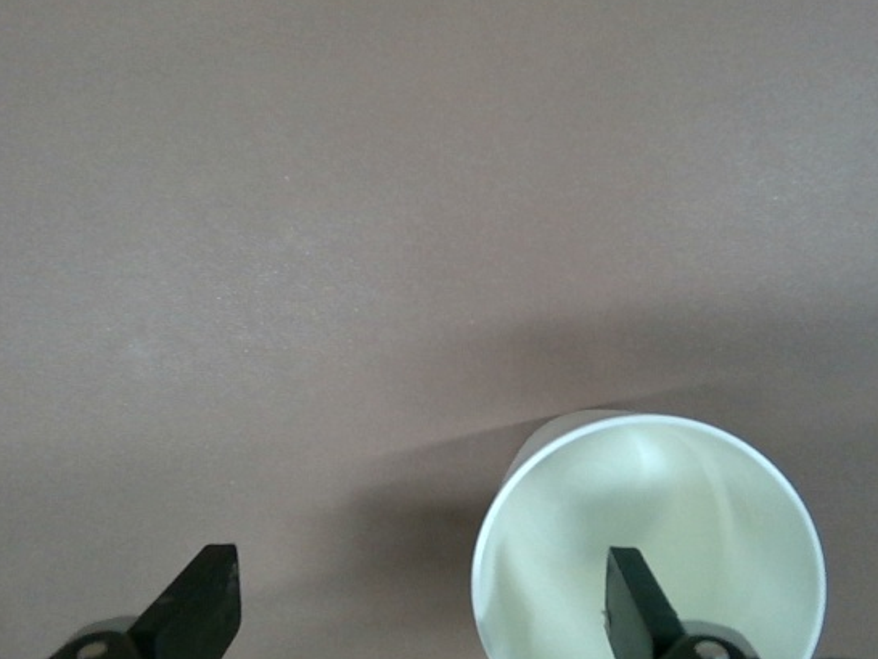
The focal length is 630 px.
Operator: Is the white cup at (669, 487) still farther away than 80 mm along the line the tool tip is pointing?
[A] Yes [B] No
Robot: B
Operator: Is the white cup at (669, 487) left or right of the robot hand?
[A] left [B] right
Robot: B
